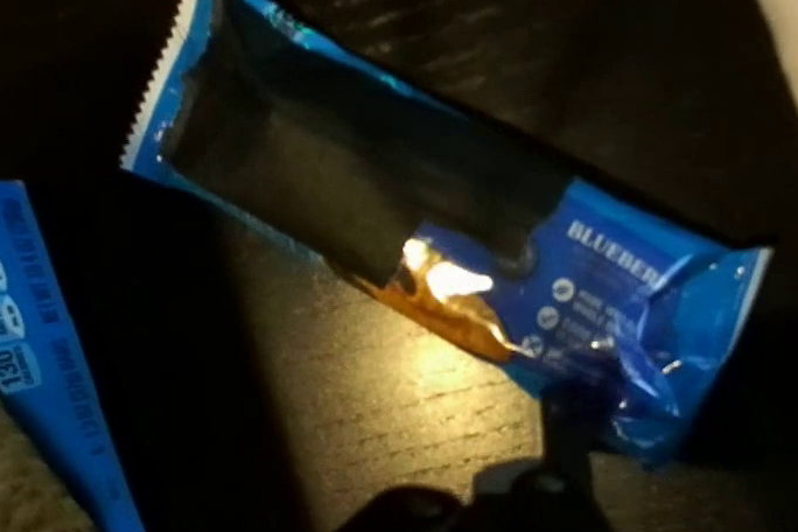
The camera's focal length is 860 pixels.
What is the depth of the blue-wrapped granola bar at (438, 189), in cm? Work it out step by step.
Actual span ≈ 4.2 cm
Opposite edges: (380, 301), (477, 117)
Span in pixels = √((477 - 380)² + (301 - 117)²) = 208 px
Distance = focal length × actual span / span in pixels = 860 × 4.2 / 208 = 17.4 cm
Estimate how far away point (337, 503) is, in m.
0.206
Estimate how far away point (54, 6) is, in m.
0.200
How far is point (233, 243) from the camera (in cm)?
20.0
